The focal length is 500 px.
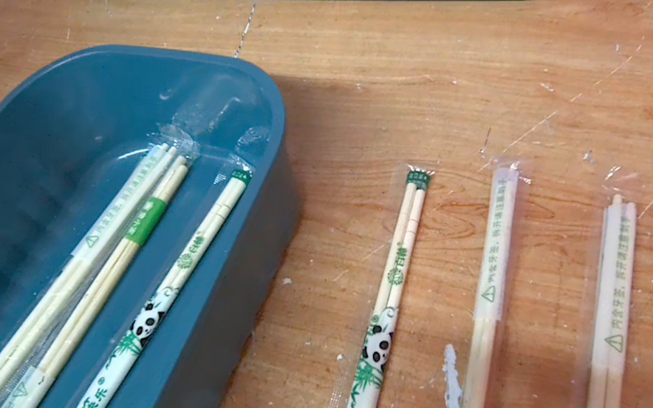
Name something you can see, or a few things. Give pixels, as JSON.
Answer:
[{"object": "dark blue storage box", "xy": [268, 234]}]

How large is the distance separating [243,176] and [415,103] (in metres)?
0.107

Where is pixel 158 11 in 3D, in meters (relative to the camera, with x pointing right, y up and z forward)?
(-0.132, 0.141, 0.413)

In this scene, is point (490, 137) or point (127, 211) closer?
point (490, 137)

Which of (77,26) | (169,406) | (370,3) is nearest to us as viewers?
(169,406)

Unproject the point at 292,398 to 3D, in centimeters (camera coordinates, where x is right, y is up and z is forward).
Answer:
(-1.4, -8.1, 21.7)

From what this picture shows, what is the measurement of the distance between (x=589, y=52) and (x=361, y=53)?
0.446 ft

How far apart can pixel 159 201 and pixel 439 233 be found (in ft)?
0.524

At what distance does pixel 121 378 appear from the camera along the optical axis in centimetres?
24.0

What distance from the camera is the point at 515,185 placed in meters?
0.236

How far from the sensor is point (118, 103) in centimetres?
29.7

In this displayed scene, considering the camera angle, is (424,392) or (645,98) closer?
(424,392)

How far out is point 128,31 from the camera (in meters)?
0.408

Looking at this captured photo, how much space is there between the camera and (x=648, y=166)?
9.20 inches

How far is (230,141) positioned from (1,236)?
129mm

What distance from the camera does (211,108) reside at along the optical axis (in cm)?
27.5

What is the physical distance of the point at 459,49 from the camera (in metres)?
0.308

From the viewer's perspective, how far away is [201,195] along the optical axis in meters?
0.293
